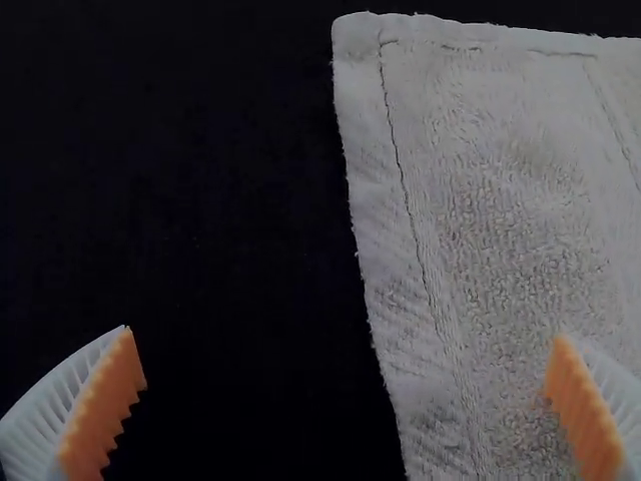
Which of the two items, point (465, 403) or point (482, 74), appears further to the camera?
point (482, 74)

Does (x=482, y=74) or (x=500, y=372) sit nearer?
(x=500, y=372)

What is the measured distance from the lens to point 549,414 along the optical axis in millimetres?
111

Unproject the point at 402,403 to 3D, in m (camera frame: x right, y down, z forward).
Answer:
(0.012, 0.031, 0.110)

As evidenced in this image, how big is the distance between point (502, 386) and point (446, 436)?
0.65 inches

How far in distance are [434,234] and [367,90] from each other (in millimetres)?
42

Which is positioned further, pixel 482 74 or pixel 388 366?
pixel 482 74

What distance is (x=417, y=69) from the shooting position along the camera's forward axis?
5.51 inches

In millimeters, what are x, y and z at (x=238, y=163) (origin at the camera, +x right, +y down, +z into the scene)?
(-25, -20, 126)

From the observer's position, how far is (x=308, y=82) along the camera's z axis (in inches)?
5.37

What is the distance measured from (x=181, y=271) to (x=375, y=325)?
0.142 feet

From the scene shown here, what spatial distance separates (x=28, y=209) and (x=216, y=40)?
69 mm

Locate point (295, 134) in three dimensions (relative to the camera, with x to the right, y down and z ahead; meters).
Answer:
(-0.012, -0.028, 0.130)

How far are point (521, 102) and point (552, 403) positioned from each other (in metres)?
0.08

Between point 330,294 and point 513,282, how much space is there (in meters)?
0.04

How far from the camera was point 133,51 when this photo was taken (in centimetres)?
13.7

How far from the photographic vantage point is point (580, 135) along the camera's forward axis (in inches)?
5.43

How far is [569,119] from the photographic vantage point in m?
0.14

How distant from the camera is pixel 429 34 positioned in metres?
0.14

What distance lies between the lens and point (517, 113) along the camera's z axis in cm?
13.8

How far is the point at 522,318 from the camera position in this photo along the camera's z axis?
11.8cm
